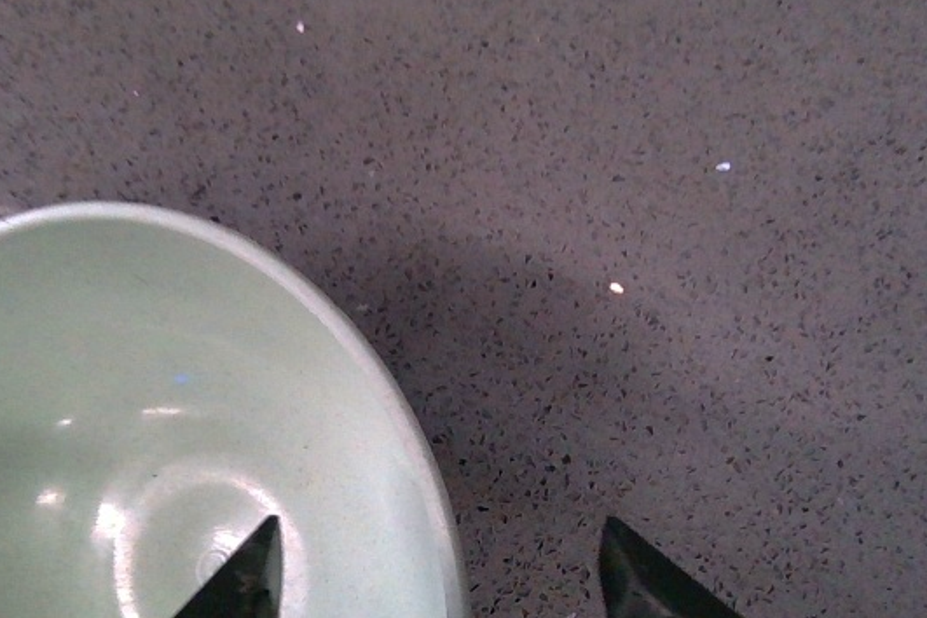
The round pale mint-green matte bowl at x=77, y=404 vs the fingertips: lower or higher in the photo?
higher
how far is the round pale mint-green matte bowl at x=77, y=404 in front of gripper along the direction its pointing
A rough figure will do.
around 6 centimetres
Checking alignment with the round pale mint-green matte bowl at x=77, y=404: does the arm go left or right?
left
